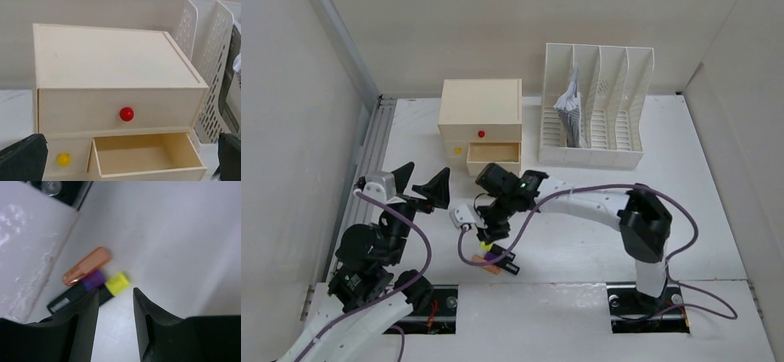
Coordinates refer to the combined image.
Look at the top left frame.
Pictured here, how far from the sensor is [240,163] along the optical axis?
111 mm

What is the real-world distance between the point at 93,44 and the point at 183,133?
0.630ft

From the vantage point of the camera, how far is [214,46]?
2.205 feet

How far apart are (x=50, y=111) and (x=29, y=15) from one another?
0.359m

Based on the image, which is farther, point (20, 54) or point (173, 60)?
point (20, 54)

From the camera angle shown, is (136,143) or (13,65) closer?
(136,143)

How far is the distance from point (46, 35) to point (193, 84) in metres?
0.222

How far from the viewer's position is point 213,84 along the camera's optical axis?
0.662 m

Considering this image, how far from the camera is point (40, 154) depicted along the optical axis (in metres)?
0.143

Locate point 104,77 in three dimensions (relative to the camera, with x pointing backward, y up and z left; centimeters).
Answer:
(-39.6, 1.6, 2.0)

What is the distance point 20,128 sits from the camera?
2.083ft

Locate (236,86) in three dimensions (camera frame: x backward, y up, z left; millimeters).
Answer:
(-582, 8, -222)

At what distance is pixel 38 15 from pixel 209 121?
0.432m

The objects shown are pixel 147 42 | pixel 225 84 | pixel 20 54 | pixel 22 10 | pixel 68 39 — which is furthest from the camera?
pixel 20 54

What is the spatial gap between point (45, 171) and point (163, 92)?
201 millimetres

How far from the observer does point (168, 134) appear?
1.695ft

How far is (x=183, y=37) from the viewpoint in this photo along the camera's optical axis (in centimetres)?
64.5

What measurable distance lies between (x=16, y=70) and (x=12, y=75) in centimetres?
1.5

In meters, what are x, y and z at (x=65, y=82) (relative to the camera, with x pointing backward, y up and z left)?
(-0.374, 0.009, 0.064)

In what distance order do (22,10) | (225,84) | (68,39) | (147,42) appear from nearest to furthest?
(68,39) → (147,42) → (225,84) → (22,10)

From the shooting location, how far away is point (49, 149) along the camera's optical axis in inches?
16.52

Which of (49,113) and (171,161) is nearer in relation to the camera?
(49,113)

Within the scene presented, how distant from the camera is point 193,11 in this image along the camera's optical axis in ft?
1.988
